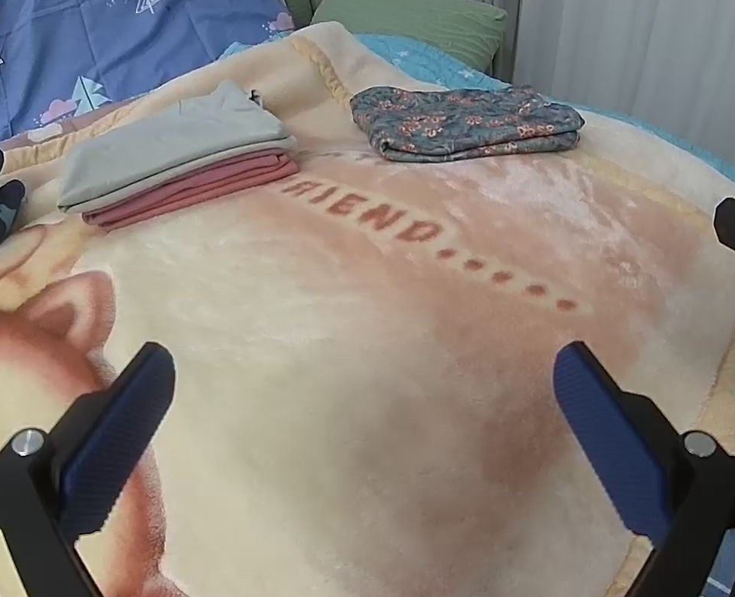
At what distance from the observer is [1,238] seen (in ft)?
1.226

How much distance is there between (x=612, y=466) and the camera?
0.261ft

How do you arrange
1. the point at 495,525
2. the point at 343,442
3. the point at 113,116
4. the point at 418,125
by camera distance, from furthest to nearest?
the point at 113,116 → the point at 418,125 → the point at 343,442 → the point at 495,525

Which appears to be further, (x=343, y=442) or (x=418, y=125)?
(x=418, y=125)

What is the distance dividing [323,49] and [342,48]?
39 millimetres

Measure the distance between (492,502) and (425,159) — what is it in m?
0.314

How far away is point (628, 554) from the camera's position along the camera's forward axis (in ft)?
0.575

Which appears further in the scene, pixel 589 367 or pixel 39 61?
pixel 39 61

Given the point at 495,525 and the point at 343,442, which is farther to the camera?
the point at 343,442

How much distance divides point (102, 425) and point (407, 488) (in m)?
0.165

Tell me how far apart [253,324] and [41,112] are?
0.906 metres

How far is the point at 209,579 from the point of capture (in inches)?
7.03

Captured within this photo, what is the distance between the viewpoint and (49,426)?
0.220 metres

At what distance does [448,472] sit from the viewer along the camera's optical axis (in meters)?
0.215

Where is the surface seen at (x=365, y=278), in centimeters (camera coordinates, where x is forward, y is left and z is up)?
(30.6, 0.1, 1.3)

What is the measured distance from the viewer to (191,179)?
1.221ft

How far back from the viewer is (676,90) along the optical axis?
2.493 feet

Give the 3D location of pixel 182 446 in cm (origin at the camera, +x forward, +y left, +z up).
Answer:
(22.5, 9.5, -8.1)

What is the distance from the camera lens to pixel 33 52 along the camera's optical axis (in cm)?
74.1

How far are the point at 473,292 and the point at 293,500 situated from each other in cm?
16.6

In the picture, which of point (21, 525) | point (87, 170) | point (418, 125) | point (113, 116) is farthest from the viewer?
point (113, 116)

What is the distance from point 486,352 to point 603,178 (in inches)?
10.25

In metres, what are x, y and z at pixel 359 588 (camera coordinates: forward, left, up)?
(0.177, 0.003, -0.129)
